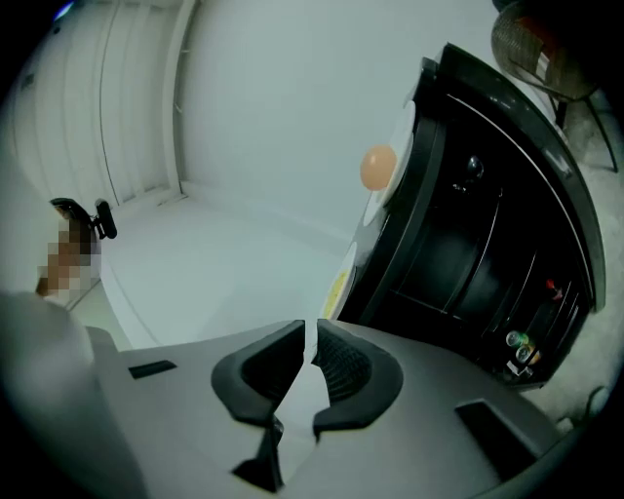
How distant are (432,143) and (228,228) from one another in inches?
44.43

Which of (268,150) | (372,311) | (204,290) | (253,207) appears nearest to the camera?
(372,311)

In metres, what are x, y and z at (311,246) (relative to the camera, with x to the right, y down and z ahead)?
(-0.006, -0.016, 1.010)

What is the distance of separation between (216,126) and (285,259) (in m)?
1.062

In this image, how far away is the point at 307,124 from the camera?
618 millimetres

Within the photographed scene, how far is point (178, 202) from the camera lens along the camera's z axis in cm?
107.9

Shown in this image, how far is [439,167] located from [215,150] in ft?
4.298

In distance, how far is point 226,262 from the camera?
75.0 centimetres

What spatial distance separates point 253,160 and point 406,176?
0.982 metres

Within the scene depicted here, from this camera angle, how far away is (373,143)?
57.6cm

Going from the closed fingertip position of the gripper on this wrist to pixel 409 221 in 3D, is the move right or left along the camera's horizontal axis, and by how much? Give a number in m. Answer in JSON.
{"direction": "right", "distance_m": 0.096}

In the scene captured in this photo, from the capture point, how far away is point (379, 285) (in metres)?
0.139

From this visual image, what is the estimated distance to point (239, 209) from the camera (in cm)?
105.1

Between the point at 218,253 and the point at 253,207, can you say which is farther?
the point at 253,207

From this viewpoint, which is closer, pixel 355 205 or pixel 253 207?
pixel 355 205

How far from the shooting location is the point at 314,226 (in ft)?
3.053

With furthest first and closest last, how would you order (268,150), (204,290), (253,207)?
1. (253,207)
2. (268,150)
3. (204,290)

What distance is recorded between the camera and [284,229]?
1015 mm

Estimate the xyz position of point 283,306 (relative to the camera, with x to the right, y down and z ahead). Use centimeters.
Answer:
(-13.5, 26.8, 64.6)

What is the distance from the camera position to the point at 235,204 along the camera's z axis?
104.1 cm

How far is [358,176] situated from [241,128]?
0.787 meters

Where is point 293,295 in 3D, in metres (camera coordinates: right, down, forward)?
(-0.091, 0.234, 0.702)

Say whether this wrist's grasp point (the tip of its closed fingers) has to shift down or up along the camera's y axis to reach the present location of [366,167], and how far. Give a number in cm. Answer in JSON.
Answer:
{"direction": "up", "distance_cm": 14.8}

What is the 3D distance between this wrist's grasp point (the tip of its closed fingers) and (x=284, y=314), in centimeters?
57.8

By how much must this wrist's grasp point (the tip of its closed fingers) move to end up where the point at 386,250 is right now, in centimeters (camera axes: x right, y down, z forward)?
(8.0, -5.1, 2.9)

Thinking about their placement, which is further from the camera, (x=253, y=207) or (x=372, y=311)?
(x=253, y=207)

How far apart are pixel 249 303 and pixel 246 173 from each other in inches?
32.89
